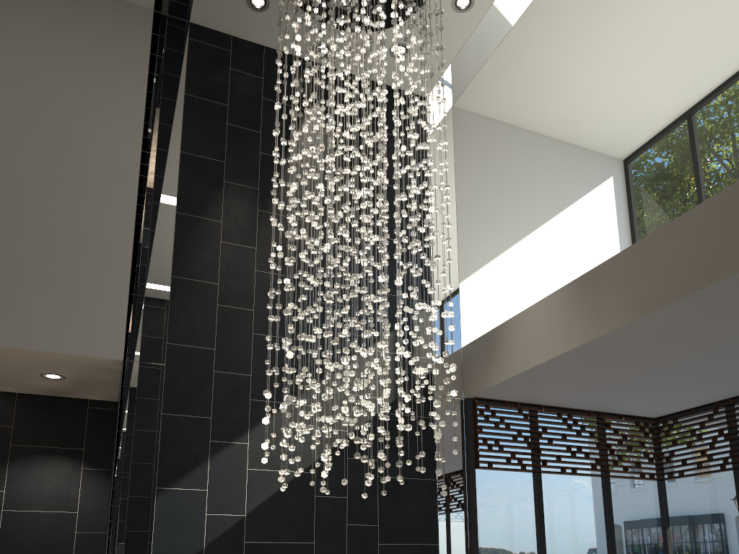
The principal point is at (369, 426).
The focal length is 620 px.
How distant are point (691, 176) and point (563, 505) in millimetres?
3673

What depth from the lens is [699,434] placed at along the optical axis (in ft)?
19.6

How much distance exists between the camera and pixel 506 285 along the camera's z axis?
6222 millimetres

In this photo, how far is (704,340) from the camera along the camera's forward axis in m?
4.25

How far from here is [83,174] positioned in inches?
189

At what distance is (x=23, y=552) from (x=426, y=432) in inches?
141

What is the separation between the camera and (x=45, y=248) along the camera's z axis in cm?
457

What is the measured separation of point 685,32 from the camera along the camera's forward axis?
555cm

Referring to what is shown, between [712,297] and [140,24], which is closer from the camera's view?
[712,297]

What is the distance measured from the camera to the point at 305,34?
4321 millimetres

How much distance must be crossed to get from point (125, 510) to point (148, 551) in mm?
333

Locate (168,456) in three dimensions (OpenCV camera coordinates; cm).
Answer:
(-149, 22, 462)

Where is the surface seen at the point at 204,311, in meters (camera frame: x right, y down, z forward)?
(-1.31, -0.92, 4.95)

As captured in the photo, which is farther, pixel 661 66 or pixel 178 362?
pixel 661 66

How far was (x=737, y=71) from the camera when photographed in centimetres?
599

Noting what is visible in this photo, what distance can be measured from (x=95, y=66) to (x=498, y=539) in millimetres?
5183

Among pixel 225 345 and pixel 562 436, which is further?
pixel 562 436

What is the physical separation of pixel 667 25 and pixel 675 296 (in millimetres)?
3440

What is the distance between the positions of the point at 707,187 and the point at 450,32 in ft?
9.73

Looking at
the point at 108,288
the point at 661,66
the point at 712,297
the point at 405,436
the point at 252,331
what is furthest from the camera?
the point at 661,66

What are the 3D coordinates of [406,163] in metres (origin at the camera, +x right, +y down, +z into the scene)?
(0.36, -2.55, 6.04)

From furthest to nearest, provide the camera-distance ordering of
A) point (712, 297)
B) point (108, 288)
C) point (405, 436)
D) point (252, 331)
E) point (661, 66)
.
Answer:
point (661, 66) → point (405, 436) → point (252, 331) → point (108, 288) → point (712, 297)

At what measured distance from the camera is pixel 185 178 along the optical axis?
5111mm
